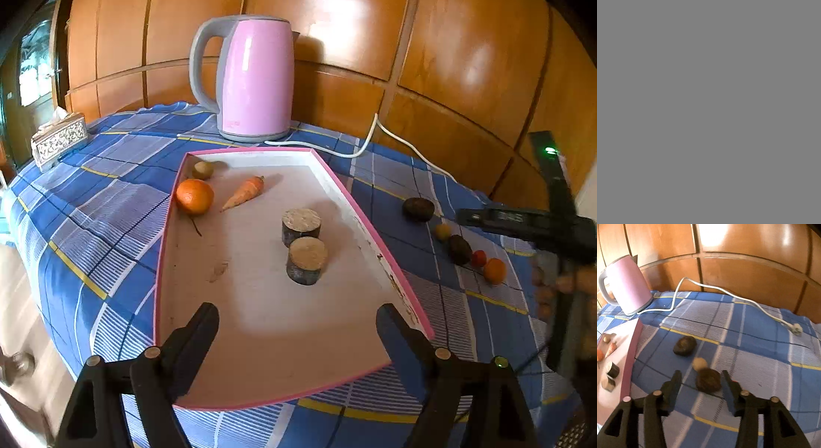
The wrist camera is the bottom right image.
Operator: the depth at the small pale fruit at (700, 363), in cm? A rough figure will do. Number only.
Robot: 18
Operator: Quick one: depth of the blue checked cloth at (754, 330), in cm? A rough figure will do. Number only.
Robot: 25
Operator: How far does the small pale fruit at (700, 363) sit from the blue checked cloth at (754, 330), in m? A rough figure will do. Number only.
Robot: 0.16
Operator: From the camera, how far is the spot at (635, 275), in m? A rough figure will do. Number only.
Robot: 0.26
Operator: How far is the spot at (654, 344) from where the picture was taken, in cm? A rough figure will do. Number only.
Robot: 23
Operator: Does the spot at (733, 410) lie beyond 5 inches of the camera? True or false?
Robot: False
